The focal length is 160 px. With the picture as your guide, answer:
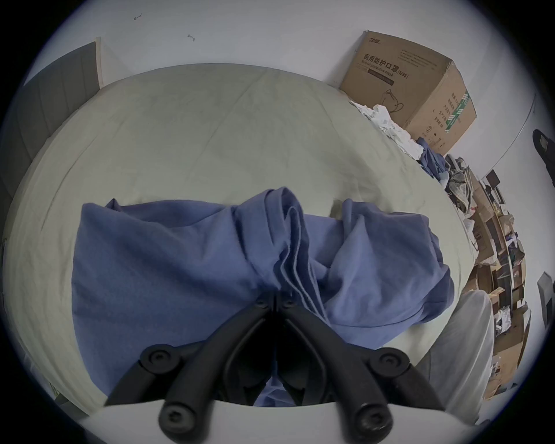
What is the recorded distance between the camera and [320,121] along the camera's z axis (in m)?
0.320

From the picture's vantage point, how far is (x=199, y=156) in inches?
6.97

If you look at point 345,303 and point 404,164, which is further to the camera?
point 404,164

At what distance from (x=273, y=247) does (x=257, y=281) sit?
0.095ft

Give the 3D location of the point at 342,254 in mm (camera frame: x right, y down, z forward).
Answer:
(59, 29, 140)

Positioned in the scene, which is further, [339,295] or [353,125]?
[353,125]

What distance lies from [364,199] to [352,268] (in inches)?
5.10

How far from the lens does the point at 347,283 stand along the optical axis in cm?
12.6

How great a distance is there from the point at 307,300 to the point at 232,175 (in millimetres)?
148

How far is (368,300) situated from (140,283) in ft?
0.651

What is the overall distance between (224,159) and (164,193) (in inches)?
3.20

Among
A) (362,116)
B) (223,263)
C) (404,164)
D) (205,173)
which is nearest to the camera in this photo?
(223,263)

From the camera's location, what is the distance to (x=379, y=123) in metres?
0.482

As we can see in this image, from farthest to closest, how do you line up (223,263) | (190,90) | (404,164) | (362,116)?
1. (362,116)
2. (404,164)
3. (190,90)
4. (223,263)

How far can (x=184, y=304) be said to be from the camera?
101 mm

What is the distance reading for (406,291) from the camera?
0.122 meters

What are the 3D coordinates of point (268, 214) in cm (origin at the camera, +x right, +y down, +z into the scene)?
(-0.7, -0.7, 12.9)

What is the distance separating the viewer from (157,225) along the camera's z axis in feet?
0.373

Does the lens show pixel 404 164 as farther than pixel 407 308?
Yes

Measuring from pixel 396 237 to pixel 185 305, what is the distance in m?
0.213

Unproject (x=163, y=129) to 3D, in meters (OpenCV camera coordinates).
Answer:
(-0.178, -0.144, 0.188)

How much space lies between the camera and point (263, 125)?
245 mm

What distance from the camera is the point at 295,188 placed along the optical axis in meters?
0.190
